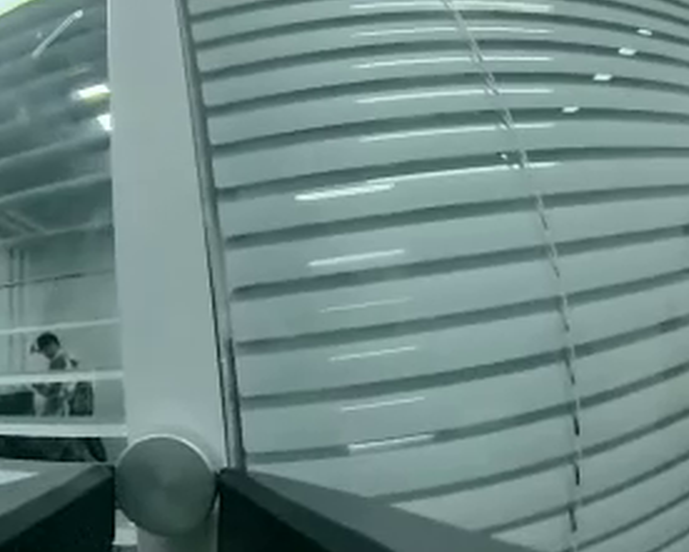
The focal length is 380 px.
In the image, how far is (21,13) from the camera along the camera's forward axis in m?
0.159

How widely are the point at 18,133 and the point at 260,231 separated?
153 millimetres

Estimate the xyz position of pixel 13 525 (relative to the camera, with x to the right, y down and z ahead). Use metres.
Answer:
(-0.056, 0.048, 0.042)

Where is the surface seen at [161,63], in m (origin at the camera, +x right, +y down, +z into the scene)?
(-0.059, -0.078, 0.114)

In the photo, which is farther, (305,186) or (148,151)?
(305,186)

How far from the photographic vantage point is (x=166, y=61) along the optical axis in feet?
0.377

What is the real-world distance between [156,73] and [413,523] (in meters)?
0.151

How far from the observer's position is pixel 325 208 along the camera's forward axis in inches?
6.09

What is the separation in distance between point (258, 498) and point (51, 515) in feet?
0.159

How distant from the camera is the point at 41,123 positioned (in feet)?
0.498

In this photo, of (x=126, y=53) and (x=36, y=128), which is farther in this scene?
(x=36, y=128)

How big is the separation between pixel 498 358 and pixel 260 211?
0.365 feet

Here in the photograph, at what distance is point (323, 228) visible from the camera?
0.500ft

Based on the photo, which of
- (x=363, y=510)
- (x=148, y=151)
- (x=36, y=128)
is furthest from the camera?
(x=36, y=128)

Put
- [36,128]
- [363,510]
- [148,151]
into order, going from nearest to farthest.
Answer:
[363,510], [148,151], [36,128]

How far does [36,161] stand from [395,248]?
18.3 cm

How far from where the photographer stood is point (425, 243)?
0.160 m

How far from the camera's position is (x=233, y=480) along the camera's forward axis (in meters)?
0.091

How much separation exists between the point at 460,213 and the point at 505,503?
116 millimetres

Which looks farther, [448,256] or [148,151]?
[448,256]

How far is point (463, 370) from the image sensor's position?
160 mm

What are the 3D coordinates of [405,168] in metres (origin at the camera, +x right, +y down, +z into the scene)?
(0.027, -0.044, 0.165)

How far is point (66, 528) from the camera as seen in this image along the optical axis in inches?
2.20
